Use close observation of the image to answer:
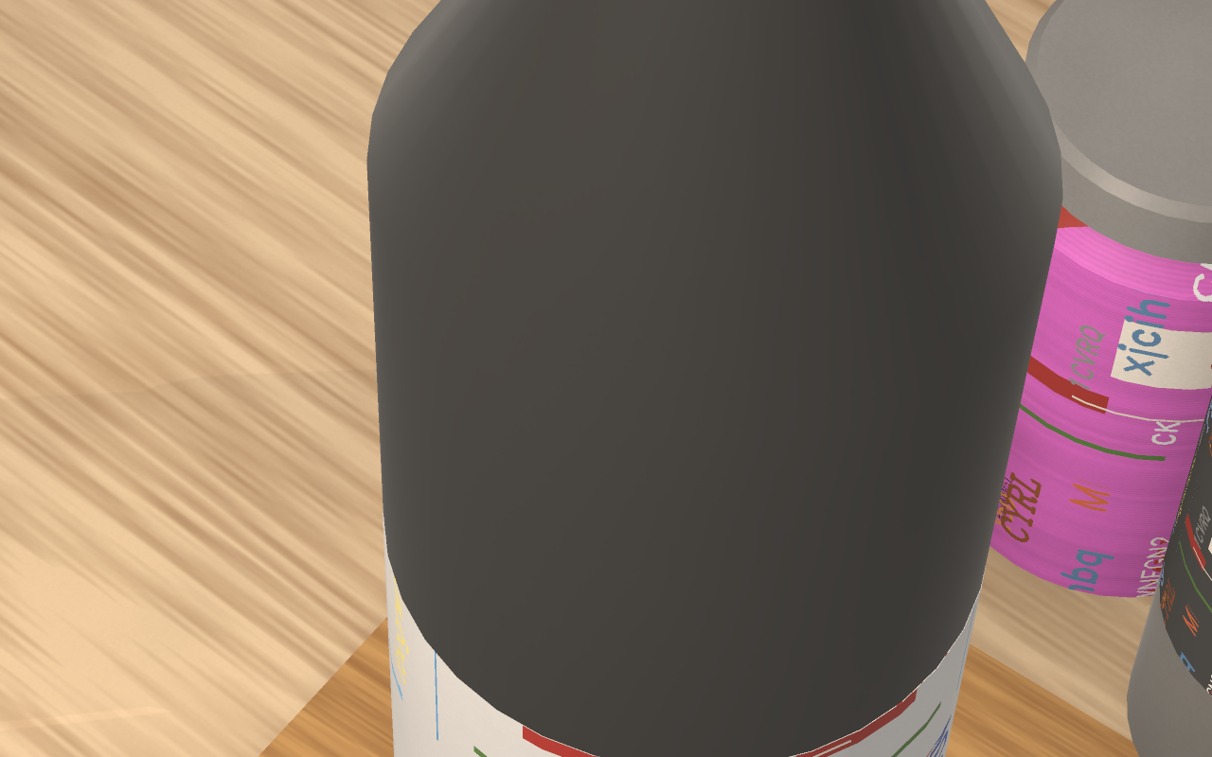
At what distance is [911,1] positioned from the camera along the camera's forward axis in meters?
0.376

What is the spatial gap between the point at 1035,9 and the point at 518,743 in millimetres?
345

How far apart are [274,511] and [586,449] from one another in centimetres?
27.7

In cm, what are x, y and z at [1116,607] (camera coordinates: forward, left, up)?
(65.6, -10.2, -4.6)

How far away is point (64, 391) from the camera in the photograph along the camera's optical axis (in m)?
0.681

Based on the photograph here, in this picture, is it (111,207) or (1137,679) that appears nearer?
(1137,679)

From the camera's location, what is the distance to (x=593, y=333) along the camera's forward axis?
0.385 metres

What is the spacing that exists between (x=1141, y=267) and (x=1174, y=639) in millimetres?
72

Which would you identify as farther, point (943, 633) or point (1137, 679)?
point (1137, 679)

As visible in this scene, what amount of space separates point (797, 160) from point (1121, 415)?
24.3 centimetres

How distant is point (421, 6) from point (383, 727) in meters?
0.193

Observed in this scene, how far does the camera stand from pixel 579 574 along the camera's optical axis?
41.7 cm

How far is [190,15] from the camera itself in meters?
0.746

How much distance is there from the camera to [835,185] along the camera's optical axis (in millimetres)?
377

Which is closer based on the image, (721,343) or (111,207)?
(721,343)

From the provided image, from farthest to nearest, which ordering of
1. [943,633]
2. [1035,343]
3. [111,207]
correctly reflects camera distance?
[111,207] → [1035,343] → [943,633]

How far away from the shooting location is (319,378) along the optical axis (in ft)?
2.247

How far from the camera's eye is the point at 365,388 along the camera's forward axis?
0.684m

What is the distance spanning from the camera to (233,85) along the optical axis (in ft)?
2.407

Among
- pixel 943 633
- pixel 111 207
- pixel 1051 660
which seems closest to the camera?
pixel 943 633

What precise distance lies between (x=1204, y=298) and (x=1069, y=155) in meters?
0.035

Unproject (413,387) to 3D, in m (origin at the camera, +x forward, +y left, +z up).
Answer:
(0.416, 0.024, -0.001)

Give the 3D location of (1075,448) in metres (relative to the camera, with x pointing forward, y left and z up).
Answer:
(0.616, -0.088, -0.013)
